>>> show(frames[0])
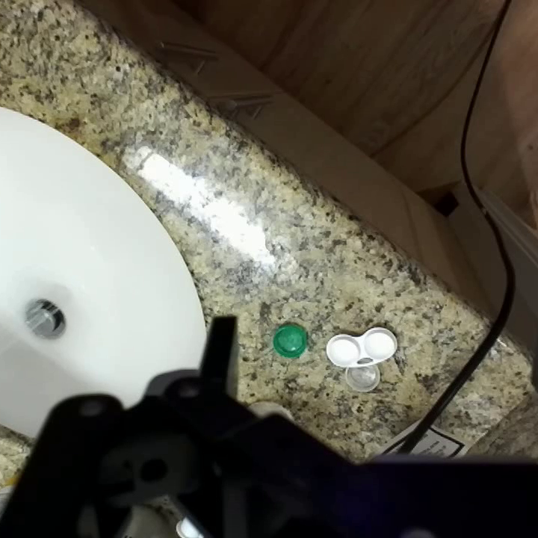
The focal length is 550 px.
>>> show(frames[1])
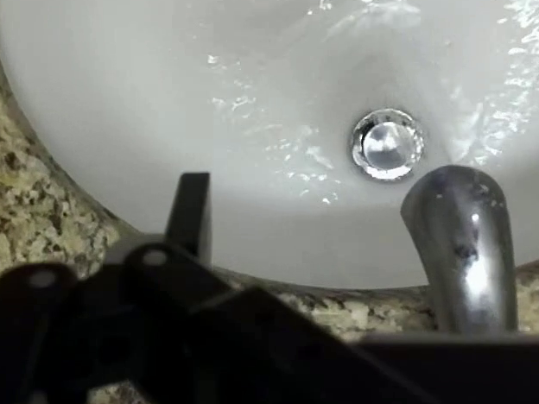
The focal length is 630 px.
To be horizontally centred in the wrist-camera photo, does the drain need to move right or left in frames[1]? Left.
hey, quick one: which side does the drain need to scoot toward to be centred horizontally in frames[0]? Right.
